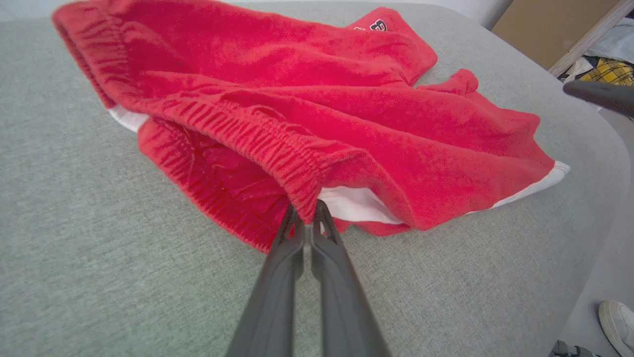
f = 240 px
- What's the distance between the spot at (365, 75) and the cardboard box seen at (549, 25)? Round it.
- 36 inches.
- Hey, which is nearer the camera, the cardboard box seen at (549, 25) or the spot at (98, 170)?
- The spot at (98, 170).
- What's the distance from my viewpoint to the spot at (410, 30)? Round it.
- 11 inches.
